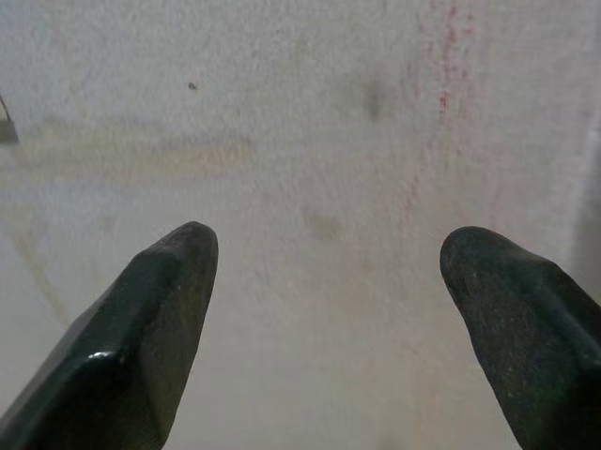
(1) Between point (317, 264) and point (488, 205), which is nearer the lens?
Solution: Point (488, 205).
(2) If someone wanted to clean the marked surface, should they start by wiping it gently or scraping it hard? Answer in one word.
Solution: Gently
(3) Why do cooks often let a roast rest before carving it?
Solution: Resting helps the meat hold on to its juices when it is cut.
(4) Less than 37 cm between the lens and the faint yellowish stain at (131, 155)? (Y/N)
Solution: Y.
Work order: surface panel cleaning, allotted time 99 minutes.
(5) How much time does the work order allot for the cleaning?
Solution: 99 minutes
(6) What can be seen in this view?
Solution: Two dark gripper fingers are over a pale surface with yellowish, reddish and grey marks, and a bit of something dark shows at the left edge.
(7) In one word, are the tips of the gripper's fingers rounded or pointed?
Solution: Rounded
